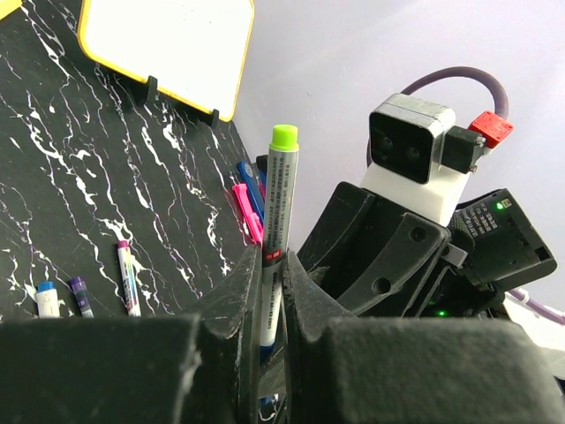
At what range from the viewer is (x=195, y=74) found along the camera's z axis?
50.1cm

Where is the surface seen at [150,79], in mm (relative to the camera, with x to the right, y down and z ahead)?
(-152, -163, 416)

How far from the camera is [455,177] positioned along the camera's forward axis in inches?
7.63

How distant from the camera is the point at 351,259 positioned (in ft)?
0.655

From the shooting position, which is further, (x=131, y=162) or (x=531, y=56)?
(x=531, y=56)

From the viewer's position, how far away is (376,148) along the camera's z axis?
209mm

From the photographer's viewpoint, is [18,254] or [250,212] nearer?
[18,254]

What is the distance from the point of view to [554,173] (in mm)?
588

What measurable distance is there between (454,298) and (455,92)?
476 mm

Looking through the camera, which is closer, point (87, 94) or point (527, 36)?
point (87, 94)

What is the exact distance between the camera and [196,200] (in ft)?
1.590

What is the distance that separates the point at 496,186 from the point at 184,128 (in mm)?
551

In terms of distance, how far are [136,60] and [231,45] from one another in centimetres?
20.6

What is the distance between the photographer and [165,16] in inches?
16.92

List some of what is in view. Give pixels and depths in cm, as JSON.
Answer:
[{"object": "white marker", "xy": [281, 199], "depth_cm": 11.7}]

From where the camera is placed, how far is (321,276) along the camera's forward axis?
0.627ft

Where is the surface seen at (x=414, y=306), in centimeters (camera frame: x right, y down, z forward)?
(8.0, 5.3, 19.9)

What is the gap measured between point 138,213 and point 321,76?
1.547 ft
